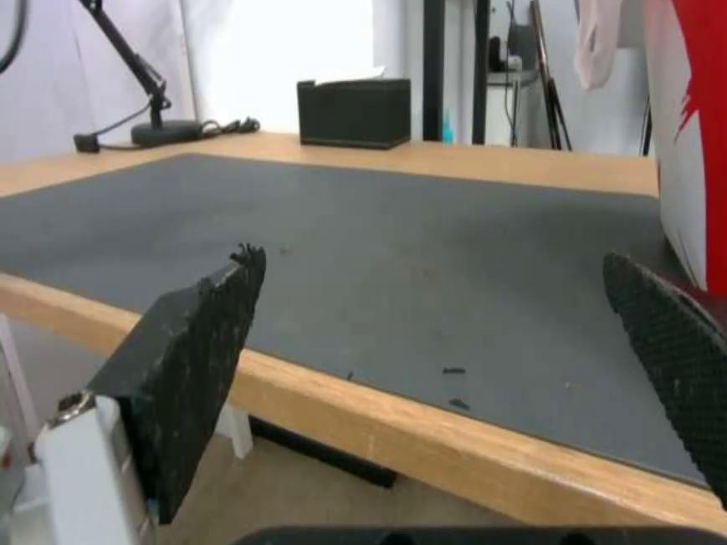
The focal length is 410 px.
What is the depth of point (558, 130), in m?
2.767
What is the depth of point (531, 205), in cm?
49.9
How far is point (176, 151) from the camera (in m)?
0.819
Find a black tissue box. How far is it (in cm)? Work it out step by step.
Position in the image: (355, 112)
Endpoints: (299, 114), (410, 114)
Size in pixels = 410 - 299 = 111 px
Physical size: about 22.6 cm
Distance = focal length * physical size / size in pixels = 410 * 22.6 / 111 = 83.5 cm
